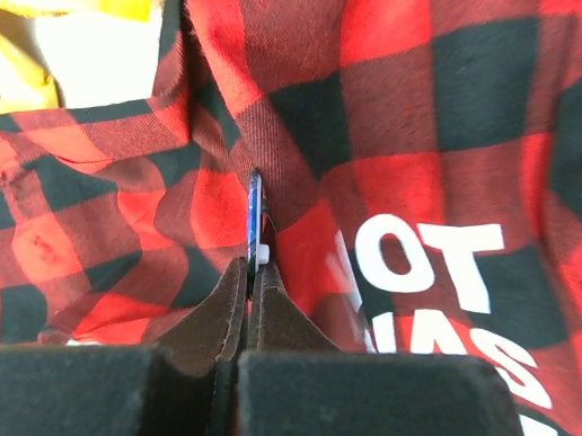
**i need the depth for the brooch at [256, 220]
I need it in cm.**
roughly 13.1 cm

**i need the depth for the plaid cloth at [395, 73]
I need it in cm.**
roughly 16.2 cm

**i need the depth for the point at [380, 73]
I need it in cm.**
roughly 16.5 cm

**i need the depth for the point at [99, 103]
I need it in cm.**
roughly 24.7 cm

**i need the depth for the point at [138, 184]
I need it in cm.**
roughly 22.8 cm

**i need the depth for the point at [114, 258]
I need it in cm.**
roughly 24.9 cm

